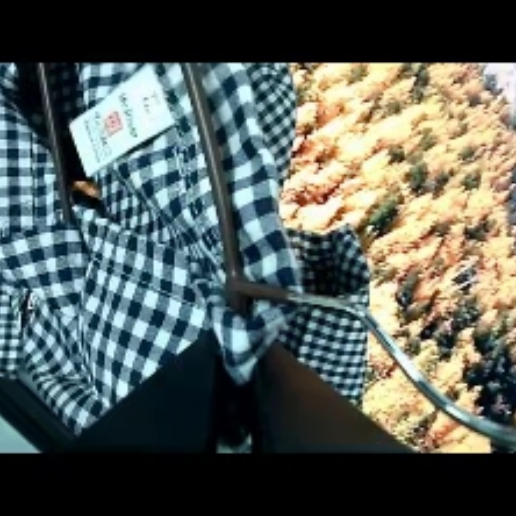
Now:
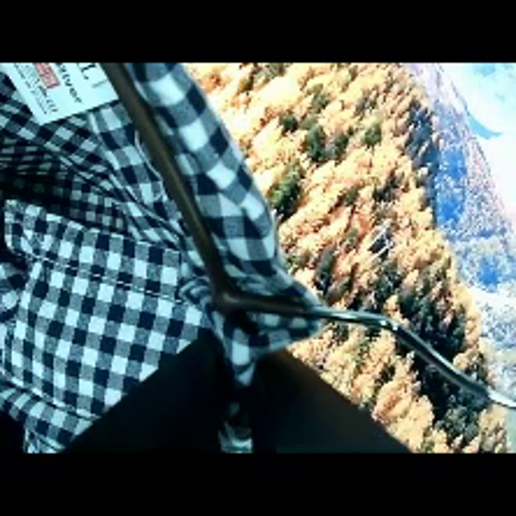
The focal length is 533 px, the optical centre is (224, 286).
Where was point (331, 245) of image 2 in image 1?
[417, 267]
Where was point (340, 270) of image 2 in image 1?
[422, 292]
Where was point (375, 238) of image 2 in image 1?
[459, 271]
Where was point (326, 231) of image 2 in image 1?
[415, 254]
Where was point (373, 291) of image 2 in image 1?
[449, 319]
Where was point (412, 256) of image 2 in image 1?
[493, 296]
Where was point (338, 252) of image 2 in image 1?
[422, 275]
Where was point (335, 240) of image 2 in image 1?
[422, 264]
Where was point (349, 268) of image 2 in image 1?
[431, 292]
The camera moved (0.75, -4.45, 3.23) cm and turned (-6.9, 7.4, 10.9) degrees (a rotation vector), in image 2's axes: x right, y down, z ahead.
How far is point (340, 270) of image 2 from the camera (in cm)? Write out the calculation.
Match in image 1: (422, 292)
Lens distortion: small
With the camera's turn undone = (422, 292) rotated by (6.9, -7.4, -10.9) degrees = (340, 199)
Disparity in y = 199 − 270 = -71 px
Pixels from centre = 199 − 286 = -87 px
Depth = (focal length × move down − pixels from centre × move ahead) ÷ disparity = (533 × (-4.45) − (-87) × 3.23) ÷ (-71) = (-2371.85 − (-281.01)) ÷ (-71) = -2090.84 ÷ (-71) = 29.4 cm
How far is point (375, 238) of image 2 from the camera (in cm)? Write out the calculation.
Match in image 1: (459, 271)
Lens distortion: small
With the camera's turn undone = (459, 271) rotated by (6.9, -7.4, -10.9) degrees = (371, 172)
Disparity in y = 172 − 238 = -66 px
Pixels from centre = 172 − 286 = -114 px
Depth = (focal length × move down − pixels from centre × move ahead) ÷ disparity = (533 × (-4.45) − (-114) × 3.23) ÷ (-66) = (-2371.85 − (-368.22)) ÷ (-66) = -2003.63 ÷ (-66) = 30.4 cm
